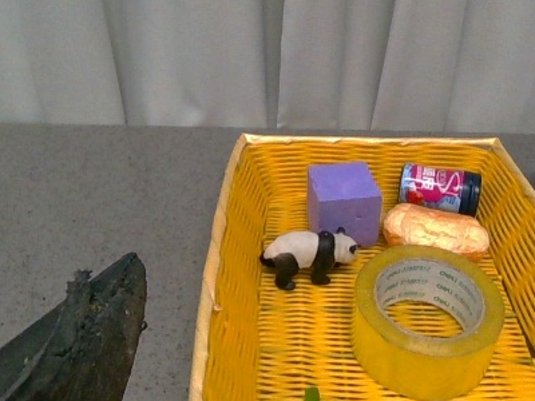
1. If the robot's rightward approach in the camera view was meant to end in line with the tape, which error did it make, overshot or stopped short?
stopped short
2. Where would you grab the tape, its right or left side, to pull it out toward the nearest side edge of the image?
right
